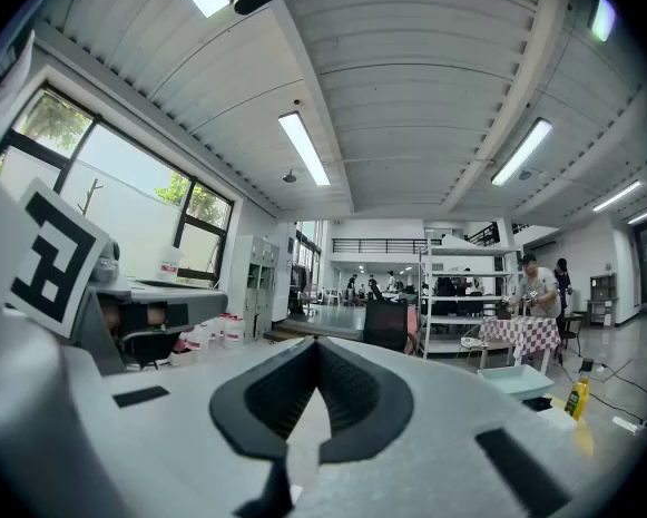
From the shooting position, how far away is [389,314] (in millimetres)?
1809

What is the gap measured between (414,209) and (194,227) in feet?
14.003

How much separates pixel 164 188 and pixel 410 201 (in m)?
4.413

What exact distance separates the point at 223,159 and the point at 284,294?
117.45 inches

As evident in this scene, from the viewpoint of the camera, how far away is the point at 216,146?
1.919 m

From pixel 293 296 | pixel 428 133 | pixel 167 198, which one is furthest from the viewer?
pixel 293 296

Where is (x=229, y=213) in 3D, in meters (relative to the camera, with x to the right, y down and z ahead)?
(-1.852, -0.907, 2.989)

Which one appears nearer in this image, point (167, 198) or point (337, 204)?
point (167, 198)

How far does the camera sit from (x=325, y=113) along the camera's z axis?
4.354 feet

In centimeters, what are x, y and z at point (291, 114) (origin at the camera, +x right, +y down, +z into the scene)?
(-27.8, -130.0, 120.6)

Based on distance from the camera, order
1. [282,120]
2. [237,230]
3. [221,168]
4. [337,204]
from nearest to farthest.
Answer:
[282,120], [221,168], [237,230], [337,204]

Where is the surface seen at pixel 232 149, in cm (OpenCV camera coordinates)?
(-134.4, -162.5, 202.6)

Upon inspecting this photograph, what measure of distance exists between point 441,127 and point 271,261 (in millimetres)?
3407

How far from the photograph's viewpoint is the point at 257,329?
2795 millimetres

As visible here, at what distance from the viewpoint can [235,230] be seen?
2874 millimetres

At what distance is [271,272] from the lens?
3.218m

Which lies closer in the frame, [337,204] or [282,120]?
[282,120]

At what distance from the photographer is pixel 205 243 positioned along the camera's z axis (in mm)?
2651

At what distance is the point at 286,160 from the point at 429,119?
6.557 feet

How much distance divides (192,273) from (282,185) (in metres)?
2.292

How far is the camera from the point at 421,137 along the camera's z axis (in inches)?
64.92

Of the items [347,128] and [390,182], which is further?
[390,182]

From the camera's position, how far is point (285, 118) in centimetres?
124.5
